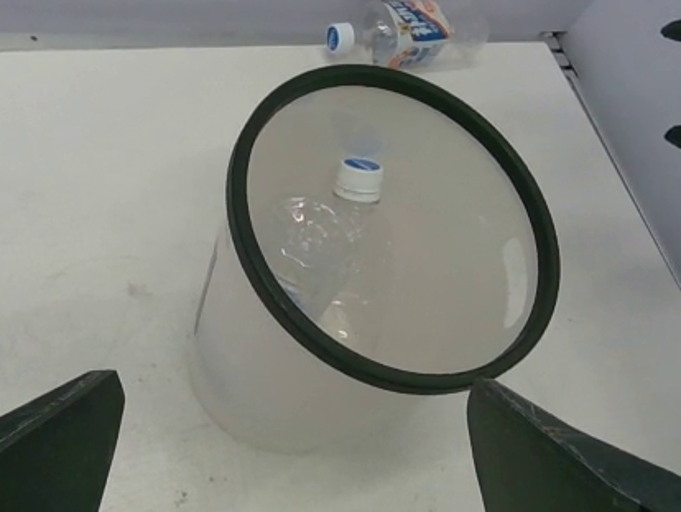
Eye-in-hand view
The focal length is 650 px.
Quick sanity check: the white cap at column 359, row 183 more than 20 centimeters out from the camera?
yep
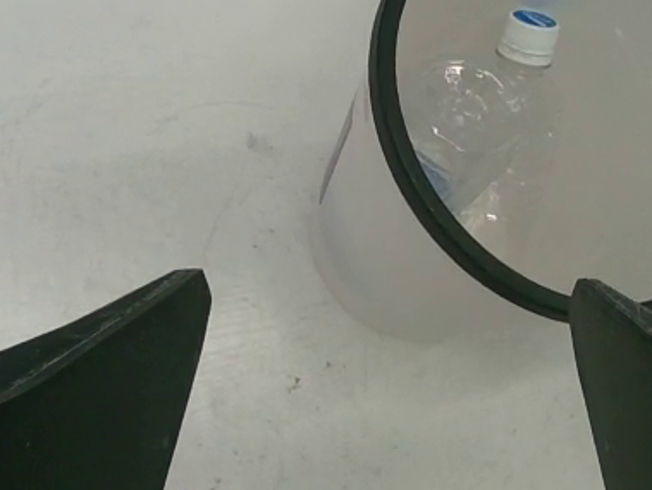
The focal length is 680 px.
Quick sanity check: the point at column 159, row 367 more than 9 centimeters out from the camera?
yep
